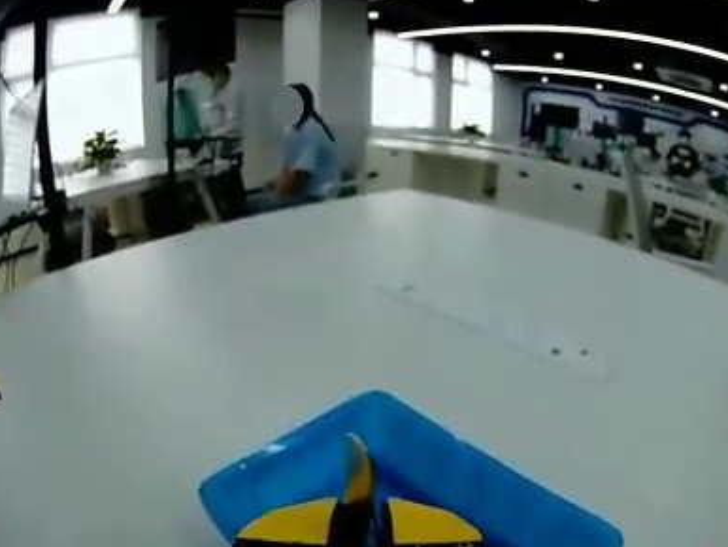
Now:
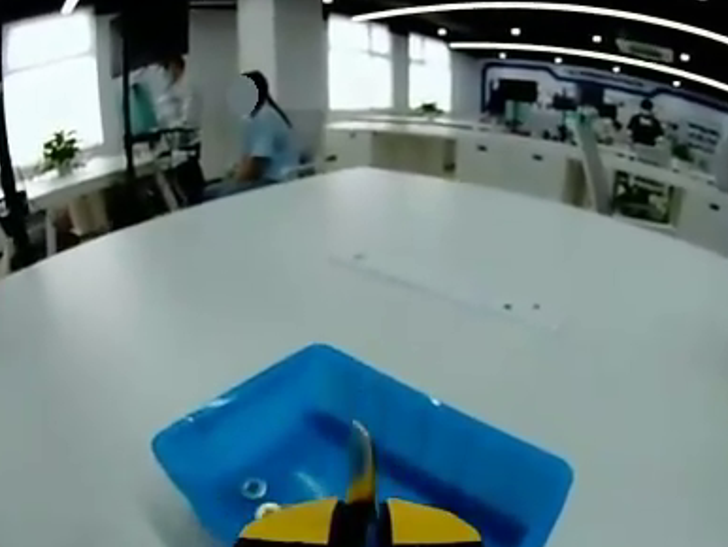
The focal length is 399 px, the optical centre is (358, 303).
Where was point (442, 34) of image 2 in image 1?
[485, 56]
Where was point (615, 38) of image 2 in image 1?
[656, 66]
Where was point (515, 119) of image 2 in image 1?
[555, 145]
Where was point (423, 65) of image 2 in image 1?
[466, 85]
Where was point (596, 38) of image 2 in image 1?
[637, 65]
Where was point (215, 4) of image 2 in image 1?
[262, 14]
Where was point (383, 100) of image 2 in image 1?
[425, 120]
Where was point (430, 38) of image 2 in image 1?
[474, 59]
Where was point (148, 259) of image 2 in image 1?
[186, 274]
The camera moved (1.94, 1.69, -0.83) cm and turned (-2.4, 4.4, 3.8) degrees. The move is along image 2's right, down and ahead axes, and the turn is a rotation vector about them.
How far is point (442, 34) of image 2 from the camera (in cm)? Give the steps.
In image 1: (485, 56)
Lens distortion: too large to triangulate
Depth by eye ≈ 492.4 cm
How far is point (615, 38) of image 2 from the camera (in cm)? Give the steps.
In image 1: (656, 66)
Lens distortion: too large to triangulate
Depth by eye ≈ 344.9 cm
